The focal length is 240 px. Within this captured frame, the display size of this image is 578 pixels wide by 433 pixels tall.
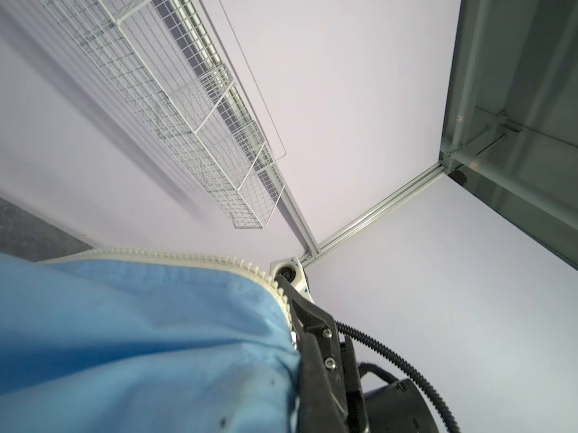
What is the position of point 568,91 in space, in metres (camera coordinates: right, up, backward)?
(2.258, 0.946, -1.975)

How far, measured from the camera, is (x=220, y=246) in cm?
68.8

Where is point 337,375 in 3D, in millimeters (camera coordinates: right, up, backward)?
(30, -92, -153)

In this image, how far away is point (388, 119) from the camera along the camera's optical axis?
65.8 centimetres

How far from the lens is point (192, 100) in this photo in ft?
1.399

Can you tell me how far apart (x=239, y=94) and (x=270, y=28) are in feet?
0.361

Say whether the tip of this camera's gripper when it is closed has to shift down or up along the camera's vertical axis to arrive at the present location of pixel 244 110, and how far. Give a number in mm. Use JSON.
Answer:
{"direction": "up", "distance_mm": 236}

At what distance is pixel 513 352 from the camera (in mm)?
616

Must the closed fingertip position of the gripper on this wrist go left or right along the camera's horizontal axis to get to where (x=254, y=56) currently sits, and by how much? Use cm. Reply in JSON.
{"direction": "left", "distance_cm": 5.8}

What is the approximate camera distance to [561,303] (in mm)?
635

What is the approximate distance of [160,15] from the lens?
34.0 cm

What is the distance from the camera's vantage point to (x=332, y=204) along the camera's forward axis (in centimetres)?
76.8

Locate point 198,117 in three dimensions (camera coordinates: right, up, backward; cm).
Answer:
(-16.9, 17.3, -45.0)

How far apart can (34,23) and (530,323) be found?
1116 millimetres

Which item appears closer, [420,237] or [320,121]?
[320,121]

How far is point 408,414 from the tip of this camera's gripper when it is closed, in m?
0.182

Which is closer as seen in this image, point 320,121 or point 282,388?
point 282,388

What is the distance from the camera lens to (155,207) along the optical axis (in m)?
0.530

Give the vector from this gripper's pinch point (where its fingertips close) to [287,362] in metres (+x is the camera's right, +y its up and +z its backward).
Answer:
(0.001, -0.003, -0.001)

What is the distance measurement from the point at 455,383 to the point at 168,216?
0.798 m

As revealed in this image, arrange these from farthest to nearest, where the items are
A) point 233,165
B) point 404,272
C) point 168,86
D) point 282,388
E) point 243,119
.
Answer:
point 404,272, point 233,165, point 243,119, point 168,86, point 282,388

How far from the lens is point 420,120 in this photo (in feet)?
2.377

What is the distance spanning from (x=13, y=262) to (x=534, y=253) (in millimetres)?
1020

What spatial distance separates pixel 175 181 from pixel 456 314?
0.803 m

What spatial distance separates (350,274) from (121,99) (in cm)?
75.2

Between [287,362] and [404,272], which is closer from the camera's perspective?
[287,362]

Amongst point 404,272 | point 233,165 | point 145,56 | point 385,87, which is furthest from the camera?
point 404,272
